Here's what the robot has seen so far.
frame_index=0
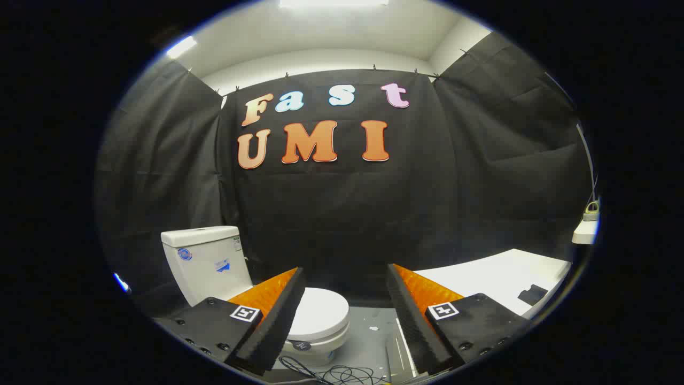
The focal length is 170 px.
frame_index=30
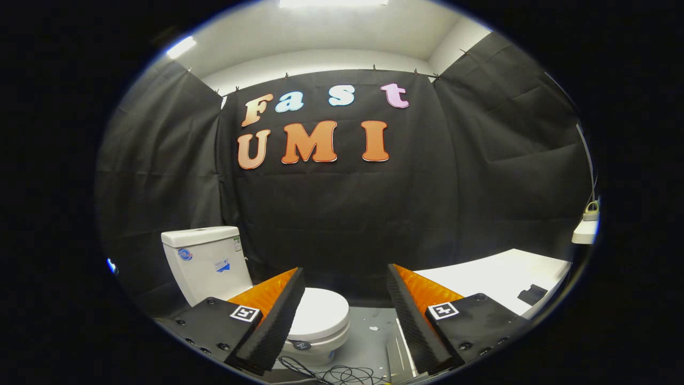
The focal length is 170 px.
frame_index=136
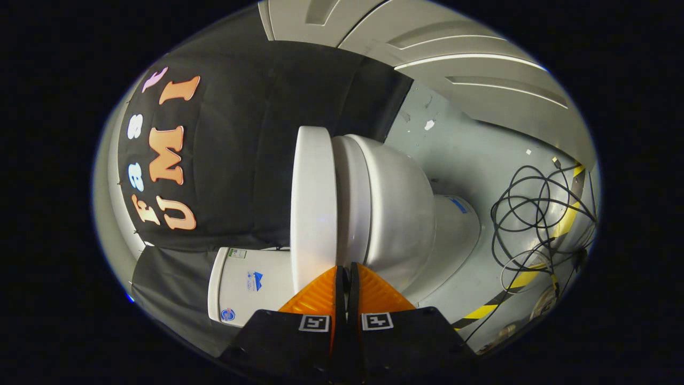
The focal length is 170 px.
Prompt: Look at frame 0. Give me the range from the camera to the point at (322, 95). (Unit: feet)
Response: The point at (322, 95) sits about 4.2 feet away.

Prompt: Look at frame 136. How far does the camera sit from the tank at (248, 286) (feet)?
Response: I'd estimate 1.5 feet.

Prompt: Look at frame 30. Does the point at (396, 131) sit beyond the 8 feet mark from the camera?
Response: no

